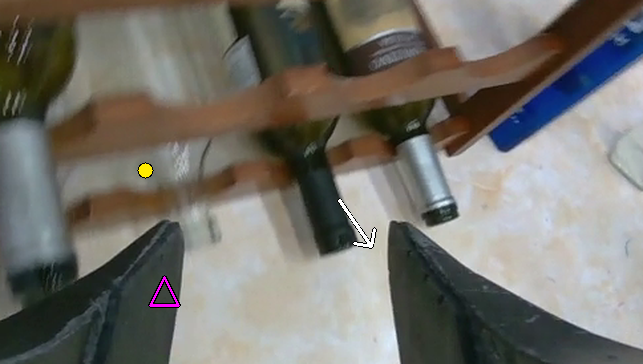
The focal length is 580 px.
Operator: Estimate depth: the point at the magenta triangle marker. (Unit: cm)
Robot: ~12.5cm
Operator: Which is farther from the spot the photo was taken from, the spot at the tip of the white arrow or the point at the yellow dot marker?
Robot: the spot at the tip of the white arrow
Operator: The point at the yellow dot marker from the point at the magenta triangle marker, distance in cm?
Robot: ~25.9cm
